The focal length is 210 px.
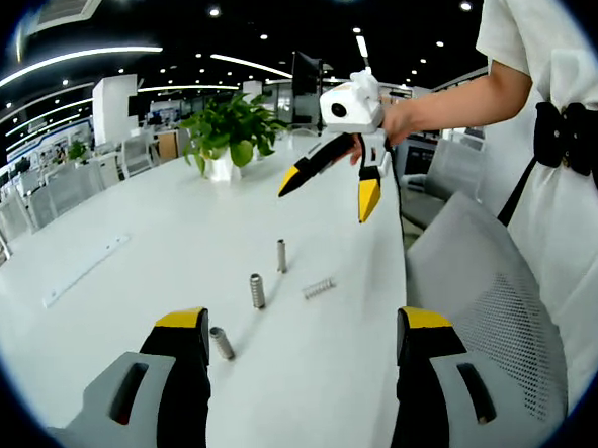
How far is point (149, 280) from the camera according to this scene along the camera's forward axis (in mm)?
297

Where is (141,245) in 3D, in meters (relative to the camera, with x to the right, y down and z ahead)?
(-0.347, 0.048, 0.378)

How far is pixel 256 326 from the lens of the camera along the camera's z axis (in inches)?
9.90

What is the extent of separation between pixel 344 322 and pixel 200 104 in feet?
22.035

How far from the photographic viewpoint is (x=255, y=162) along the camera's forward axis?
93.7 centimetres

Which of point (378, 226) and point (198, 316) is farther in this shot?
point (378, 226)

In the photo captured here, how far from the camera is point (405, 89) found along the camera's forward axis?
199.32 inches

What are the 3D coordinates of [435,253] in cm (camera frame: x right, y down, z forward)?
(22.7, 5.0, 30.3)

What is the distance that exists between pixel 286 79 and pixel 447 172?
5.869 metres

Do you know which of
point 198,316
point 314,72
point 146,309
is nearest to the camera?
point 198,316

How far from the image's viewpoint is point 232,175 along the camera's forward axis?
69.9cm

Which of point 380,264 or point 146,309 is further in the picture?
point 380,264

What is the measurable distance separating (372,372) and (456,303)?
14.3 centimetres

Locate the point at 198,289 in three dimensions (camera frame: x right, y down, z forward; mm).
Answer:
(-155, 103, 297)

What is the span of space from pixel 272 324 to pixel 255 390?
0.095 metres

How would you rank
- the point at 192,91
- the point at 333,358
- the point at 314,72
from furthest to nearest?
the point at 192,91
the point at 314,72
the point at 333,358

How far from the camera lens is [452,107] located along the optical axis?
0.235 m

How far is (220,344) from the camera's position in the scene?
18.5 centimetres

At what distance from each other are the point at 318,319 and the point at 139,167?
10.506ft

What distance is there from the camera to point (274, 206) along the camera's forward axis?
0.545 metres

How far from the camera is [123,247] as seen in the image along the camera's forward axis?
365 millimetres

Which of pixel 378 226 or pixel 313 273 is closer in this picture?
pixel 313 273

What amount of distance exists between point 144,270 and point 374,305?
0.399 meters
